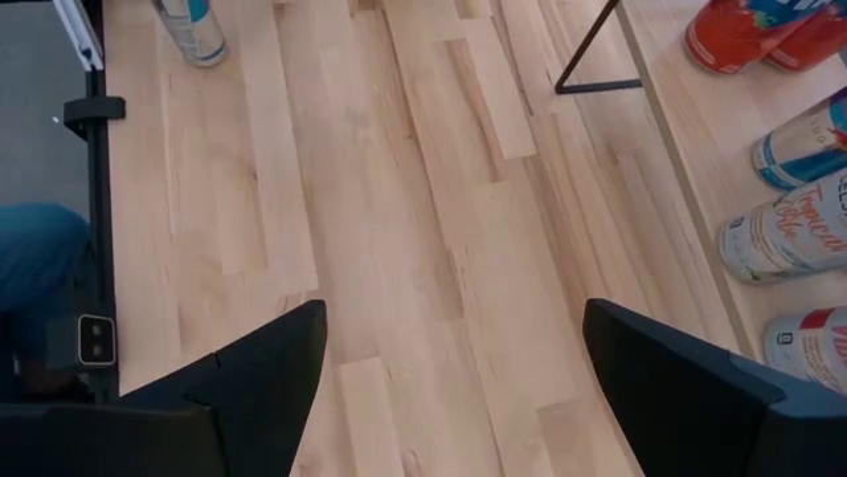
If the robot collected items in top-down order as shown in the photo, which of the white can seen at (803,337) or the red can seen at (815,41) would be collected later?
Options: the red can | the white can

the white can

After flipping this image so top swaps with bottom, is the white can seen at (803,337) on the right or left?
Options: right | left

right

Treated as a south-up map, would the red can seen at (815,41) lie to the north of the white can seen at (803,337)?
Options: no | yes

no

